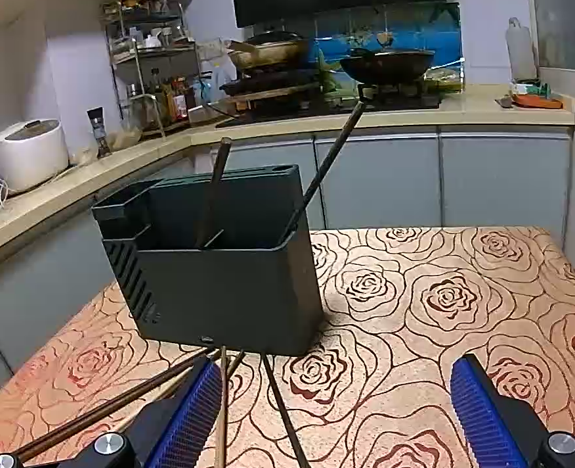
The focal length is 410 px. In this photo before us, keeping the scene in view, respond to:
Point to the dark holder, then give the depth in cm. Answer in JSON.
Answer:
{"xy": [215, 278], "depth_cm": 35.7}

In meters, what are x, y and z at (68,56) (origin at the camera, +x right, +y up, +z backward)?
(-0.818, 0.655, -1.224)

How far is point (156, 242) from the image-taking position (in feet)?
1.344

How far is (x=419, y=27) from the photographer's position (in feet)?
4.563

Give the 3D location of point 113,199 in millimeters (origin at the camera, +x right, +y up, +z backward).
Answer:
(-190, 39, -410)

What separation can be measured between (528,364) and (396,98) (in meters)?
1.165

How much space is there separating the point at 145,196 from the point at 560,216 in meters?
1.092

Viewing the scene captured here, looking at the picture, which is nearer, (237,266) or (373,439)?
(373,439)

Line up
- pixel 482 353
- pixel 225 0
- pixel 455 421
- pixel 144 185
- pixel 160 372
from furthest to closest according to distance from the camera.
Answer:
pixel 225 0 > pixel 144 185 > pixel 160 372 > pixel 482 353 > pixel 455 421

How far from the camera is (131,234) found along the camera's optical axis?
0.384 meters

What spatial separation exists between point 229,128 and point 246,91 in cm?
16.4

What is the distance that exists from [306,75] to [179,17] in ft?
2.441

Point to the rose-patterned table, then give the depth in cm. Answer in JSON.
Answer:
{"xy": [471, 291], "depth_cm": 40.6}

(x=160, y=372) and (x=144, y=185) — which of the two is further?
(x=144, y=185)

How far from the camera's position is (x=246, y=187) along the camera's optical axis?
1.170 feet

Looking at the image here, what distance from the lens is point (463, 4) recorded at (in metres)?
1.279

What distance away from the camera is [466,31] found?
1.323 meters

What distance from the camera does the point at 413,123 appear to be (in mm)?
1046

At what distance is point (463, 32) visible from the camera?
133.1 centimetres
